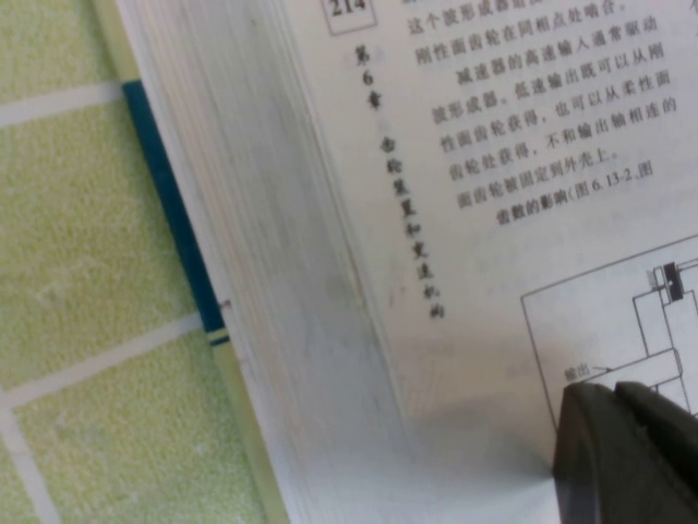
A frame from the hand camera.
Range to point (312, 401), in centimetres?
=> ~12.2 cm
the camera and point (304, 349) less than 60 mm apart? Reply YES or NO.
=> NO
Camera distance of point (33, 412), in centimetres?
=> ~11.5 cm
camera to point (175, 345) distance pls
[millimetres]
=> ~124 mm
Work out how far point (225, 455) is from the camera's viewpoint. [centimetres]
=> ~12.7 cm
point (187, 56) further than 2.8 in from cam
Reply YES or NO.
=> YES
